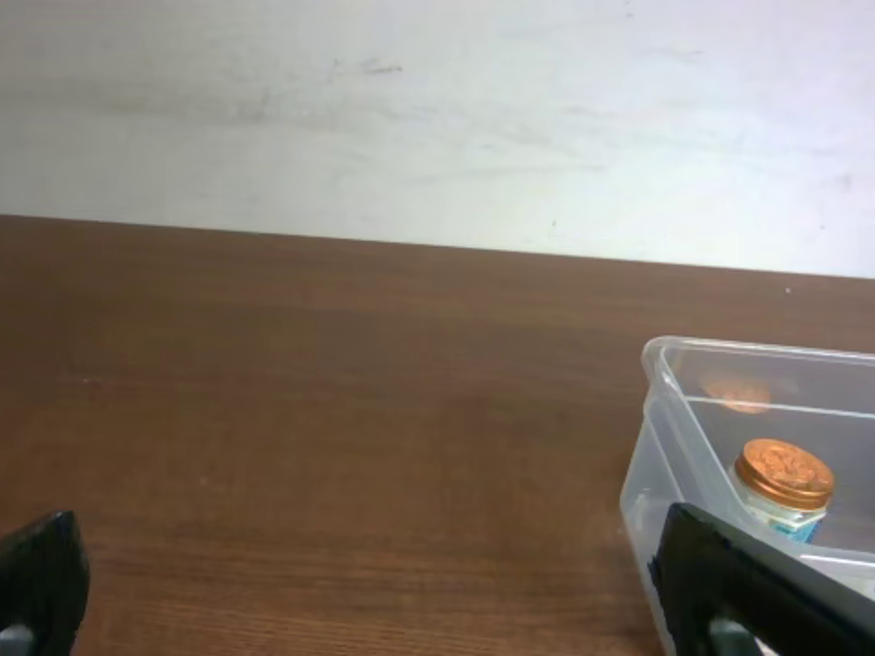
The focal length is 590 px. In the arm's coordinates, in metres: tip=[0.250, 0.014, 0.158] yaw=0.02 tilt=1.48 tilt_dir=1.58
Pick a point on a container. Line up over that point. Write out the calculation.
Container: at (863, 409)
Going straight down, the gripper lands: below the image
Offset right in the image ≈ 0.251 m
Offset up in the image ≈ 0.167 m
Image right, in the arm's axes = (cos(yaw), sin(yaw)) = (cos(0.02), sin(0.02)) = (1.000, 0.020)
Image up, in the arm's axes = (-sin(yaw), cos(yaw)) = (-0.020, 1.000)
Move = offset right × image right + offset up × image up = 0.251 × (1.000, 0.020) + 0.167 × (-0.020, 1.000) = (0.248, 0.172) m
Target = tip + move = (0.250, 0.014) + (0.248, 0.172) = (0.498, 0.186) m
Length of the move = √(0.248² + 0.172²) = 0.302 m
Lined up before moving (within 0.02 m)? 0.302 ≥ 0.02, so no
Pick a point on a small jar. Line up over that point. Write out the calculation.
Small jar: at (782, 480)
Going straight down, the gripper lands: below the image
Offset right in the image ≈ 0.206 m
Offset up in the image ≈ 0.142 m
Image right, in the arm's axes = (cos(yaw), sin(yaw)) = (cos(0.02), sin(0.02)) = (1.000, 0.020)
Image up, in the arm's axes = (-sin(yaw), cos(yaw)) = (-0.020, 1.000)
Move = offset right × image right + offset up × image up = 0.206 × (1.000, 0.020) + 0.142 × (-0.020, 1.000) = (0.203, 0.146) m
Target = tip + move = (0.250, 0.014) + (0.203, 0.146) = (0.453, 0.160) m
Length of the move = √(0.203² + 0.146²) = 0.250 m
Lined up before moving (within 0.02 m)? 0.250 ≥ 0.02, so no
